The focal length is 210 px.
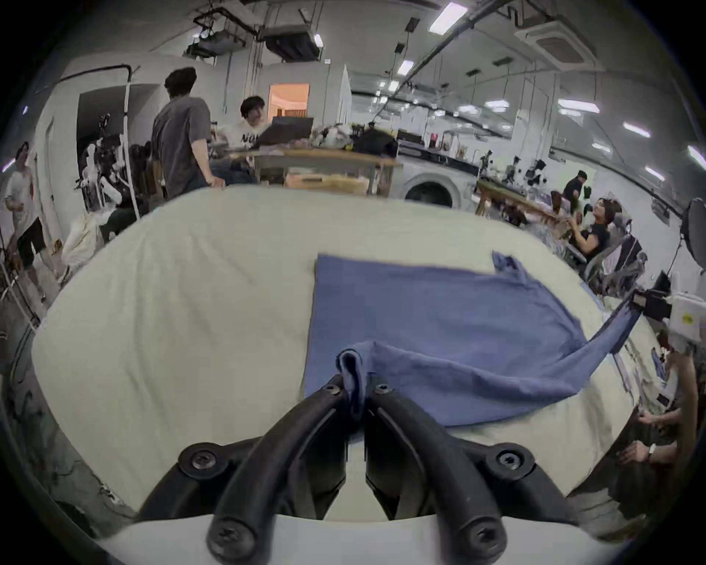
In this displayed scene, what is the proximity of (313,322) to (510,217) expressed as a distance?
4448mm

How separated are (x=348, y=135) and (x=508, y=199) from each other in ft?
3.94

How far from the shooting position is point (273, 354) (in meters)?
0.24

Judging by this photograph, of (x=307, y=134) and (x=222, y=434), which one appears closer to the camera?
(x=222, y=434)

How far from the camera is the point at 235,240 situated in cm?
43.6

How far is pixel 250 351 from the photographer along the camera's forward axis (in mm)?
235

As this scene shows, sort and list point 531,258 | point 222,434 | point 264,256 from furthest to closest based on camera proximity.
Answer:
point 531,258
point 264,256
point 222,434

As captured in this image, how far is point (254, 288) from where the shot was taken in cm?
32.4

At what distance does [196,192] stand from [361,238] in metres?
0.88

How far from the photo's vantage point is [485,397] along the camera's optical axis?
18.6 cm

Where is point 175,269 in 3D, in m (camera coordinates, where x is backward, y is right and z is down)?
(-0.324, -0.360, -0.028)

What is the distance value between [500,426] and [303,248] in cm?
46.2

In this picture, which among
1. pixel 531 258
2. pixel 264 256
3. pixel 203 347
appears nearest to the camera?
pixel 203 347

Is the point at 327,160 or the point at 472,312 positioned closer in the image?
the point at 472,312

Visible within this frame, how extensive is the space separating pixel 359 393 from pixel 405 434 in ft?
0.11

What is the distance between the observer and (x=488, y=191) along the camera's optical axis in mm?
1175

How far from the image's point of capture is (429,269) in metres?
0.44

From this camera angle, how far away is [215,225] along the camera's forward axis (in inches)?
19.22

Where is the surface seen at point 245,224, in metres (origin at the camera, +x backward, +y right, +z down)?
(-0.506, -0.293, -0.158)

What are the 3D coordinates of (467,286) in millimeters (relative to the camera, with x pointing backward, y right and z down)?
(-404, 244, 7)

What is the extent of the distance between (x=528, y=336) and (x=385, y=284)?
285 millimetres

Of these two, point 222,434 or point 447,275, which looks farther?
point 447,275

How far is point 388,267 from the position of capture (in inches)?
16.46
